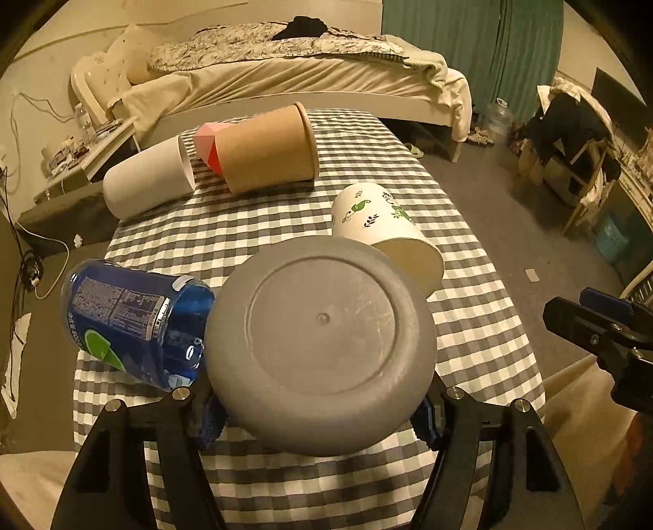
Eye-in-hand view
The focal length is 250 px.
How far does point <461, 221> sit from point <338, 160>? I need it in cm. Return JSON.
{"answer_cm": 16.3}

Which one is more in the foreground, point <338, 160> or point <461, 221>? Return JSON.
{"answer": "point <461, 221>"}

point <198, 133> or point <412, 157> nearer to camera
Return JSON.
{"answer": "point <198, 133>"}

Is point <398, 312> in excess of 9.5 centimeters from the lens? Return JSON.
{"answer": false}

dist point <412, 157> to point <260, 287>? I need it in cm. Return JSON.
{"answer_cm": 32.3}

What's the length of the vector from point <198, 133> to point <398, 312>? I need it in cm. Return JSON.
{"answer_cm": 32.6}

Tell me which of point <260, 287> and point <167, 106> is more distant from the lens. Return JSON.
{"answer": "point <167, 106>"}

